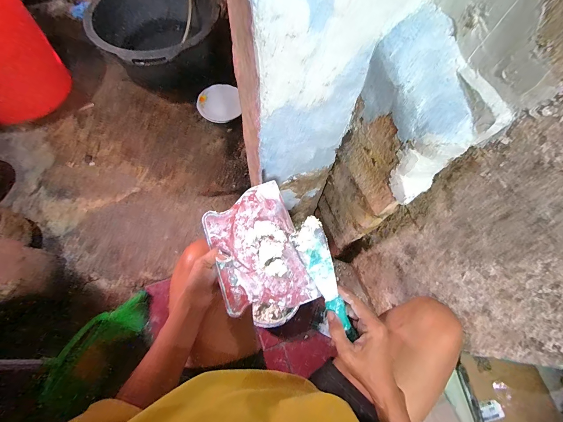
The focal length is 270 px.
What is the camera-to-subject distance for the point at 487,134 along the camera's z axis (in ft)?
1.061

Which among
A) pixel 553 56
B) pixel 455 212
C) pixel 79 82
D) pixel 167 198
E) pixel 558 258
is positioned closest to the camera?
pixel 553 56

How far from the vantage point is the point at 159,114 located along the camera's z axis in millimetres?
1163

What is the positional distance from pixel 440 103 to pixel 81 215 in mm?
1090

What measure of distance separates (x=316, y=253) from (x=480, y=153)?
0.802 ft

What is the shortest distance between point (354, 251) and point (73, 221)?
95.0 centimetres

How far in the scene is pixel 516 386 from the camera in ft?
2.828

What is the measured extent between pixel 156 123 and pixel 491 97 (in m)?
1.165

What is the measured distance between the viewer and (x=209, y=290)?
0.429 meters

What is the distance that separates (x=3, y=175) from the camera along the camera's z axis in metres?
0.931

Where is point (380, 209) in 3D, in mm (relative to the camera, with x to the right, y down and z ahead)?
(190, -2, 514)

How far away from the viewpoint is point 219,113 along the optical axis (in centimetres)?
115.6

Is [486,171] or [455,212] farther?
[455,212]

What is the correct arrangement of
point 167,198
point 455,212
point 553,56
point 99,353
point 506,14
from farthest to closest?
point 167,198 > point 99,353 > point 455,212 > point 506,14 > point 553,56

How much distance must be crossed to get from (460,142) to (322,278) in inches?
9.89

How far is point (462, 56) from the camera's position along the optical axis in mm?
318

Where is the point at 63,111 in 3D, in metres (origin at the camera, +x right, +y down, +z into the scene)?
(-0.881, -0.401, 1.081)

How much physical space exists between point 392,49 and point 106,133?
1.127 metres

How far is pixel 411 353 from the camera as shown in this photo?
1.465ft

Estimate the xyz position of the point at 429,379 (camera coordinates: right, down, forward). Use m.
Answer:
(0.241, 0.276, 0.438)

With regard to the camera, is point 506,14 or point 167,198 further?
point 167,198

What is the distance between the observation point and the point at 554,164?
27.0 centimetres

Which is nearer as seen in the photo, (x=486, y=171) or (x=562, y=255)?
(x=562, y=255)
